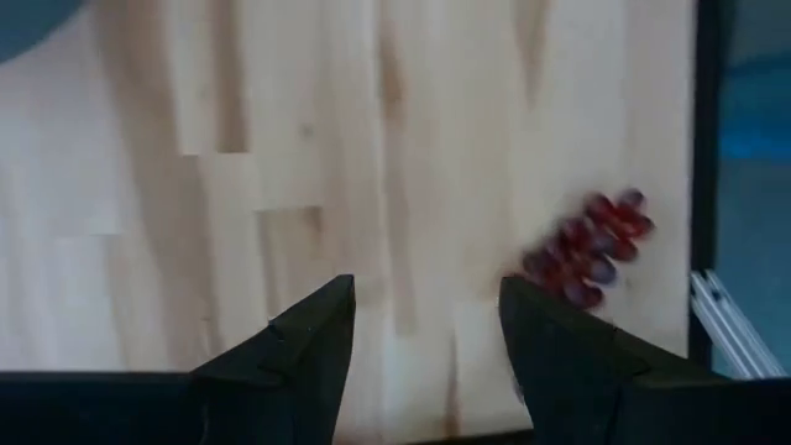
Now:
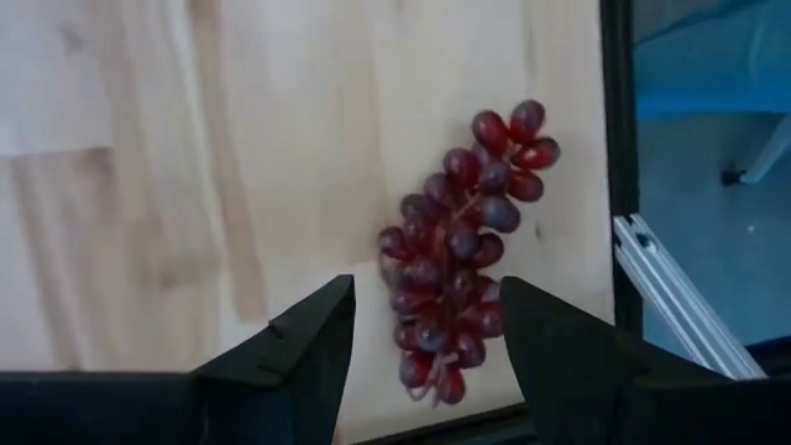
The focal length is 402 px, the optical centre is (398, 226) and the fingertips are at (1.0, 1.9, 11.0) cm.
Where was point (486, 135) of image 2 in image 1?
[596, 213]
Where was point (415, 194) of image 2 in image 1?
[535, 251]
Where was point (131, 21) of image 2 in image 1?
[344, 120]
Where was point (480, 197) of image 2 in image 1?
[587, 257]
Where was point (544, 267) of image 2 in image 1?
[630, 311]
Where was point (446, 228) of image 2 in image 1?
[559, 279]
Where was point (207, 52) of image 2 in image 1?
[392, 142]
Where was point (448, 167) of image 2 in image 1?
[562, 233]
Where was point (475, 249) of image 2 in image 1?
[581, 297]
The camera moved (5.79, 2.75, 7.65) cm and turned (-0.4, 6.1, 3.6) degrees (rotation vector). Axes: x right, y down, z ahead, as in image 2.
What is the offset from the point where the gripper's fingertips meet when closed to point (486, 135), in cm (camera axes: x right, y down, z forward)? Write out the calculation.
Match in image 1: (596, 213)
Lens distortion: small
Corrected for the turn = (596, 213) rotated by (0.4, -6.1, -3.6) degrees = (544, 200)
Shift in y = 200 - 135 = 65 px
Pixels from centre = 200 - 226 = -26 px
Depth = (focal length · move down - pixels from centre · move ahead) / shift = (402 · 2.75 - (-26) · 7.65) / 65 = (1105.5 - (-198.9)) / 65 = 1304.4 / 65 = 20.1 cm
Right of the camera = (x - centre x) · depth / focal length = (486 - 398) · 20.1 / 402 = 4.4 cm
Down from the camera = (y - centre y) · depth / focal length = (135 - 226) · 20.1 / 402 = -4.6 cm
Offset = (right, down, depth) - fingertips = (4.4, -4.6, 20.1) - (1.0, 1.9, 11.0) = (3.4, -6.5, 9.1) cm
Between the fingers? no
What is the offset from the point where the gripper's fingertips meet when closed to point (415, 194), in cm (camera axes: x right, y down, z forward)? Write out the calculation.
Match in image 1: (535, 251)
Lens distortion: small
Corrected for the turn = (535, 251) rotated by (0.4, -6.1, -3.6) degrees = (490, 240)
Shift in x = 490 - 415 = 75 px
Pixels from centre = 490 - 398 = 92 px
Depth = (focal length · move right - pixels from centre · move ahead) / shift = (402 · 5.79 - 92 · 7.65) / 75 = (2327.58 - 703.8) / 75 = 1623.78 / 75 = 21.7 cm
Right of the camera = (x - centre x) · depth / focal length = (415 - 398) · 21.7 / 402 = 0.9 cm
Down from the camera = (y - centre y) · depth / focal length = (194 - 226) · 21.7 / 402 = -1.7 cm
Offset = (right, down, depth) - fingertips = (0.9, -1.7, 21.7) - (1.0, 1.9, 11.0) = (-0.1, -3.6, 10.7) cm
Between the fingers? no
